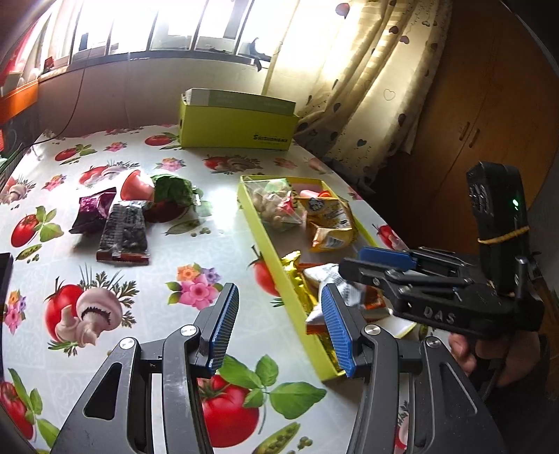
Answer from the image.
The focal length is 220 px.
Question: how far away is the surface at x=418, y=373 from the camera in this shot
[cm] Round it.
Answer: 5 cm

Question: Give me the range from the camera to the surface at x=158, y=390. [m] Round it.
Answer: 0.12 m

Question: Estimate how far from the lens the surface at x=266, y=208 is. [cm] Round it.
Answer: 26 cm

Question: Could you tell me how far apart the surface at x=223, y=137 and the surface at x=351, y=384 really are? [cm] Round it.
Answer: 49 cm

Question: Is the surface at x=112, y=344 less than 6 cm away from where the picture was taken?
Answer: No

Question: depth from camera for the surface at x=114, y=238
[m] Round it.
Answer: 0.19 m

